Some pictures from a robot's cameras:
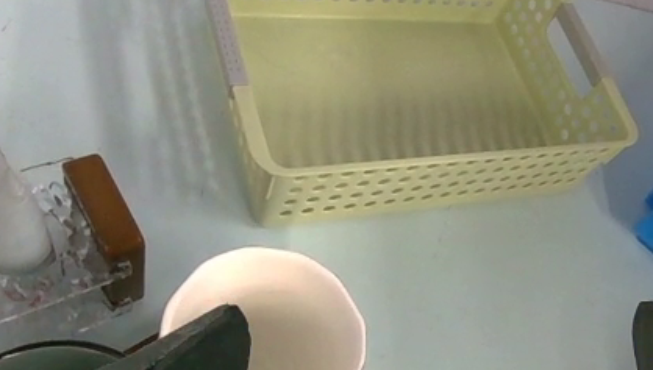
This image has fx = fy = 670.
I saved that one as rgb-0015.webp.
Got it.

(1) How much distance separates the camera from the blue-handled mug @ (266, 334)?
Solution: 30.2 cm
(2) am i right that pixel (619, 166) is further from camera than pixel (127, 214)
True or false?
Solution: True
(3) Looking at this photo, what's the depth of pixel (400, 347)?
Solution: 44.0 cm
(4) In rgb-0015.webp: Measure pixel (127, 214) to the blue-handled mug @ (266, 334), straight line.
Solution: 10.9 cm
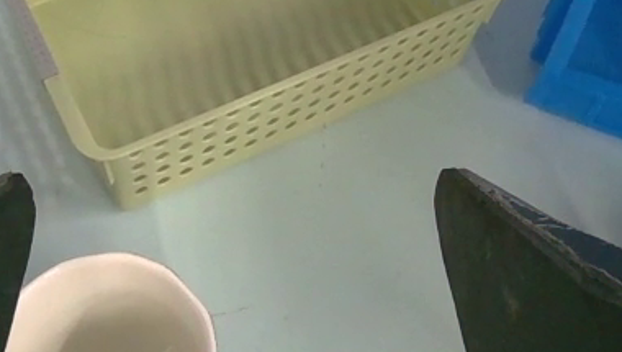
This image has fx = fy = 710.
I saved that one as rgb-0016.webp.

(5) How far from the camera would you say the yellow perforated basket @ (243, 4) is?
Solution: 53.1 cm
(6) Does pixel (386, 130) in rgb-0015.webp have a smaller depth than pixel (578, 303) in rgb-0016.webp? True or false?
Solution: False
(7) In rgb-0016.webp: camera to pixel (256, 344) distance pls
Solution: 40.8 cm
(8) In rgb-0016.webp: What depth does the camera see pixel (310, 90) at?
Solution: 42.8 cm
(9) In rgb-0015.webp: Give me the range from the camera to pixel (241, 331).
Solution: 14.8 cm
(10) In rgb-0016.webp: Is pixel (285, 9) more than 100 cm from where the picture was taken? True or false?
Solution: False
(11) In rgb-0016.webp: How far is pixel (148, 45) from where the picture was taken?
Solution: 50.1 cm
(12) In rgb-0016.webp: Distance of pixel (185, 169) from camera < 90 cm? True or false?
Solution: True
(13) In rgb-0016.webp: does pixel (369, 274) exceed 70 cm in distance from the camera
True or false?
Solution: False
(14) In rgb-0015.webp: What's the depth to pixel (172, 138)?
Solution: 48.8 cm
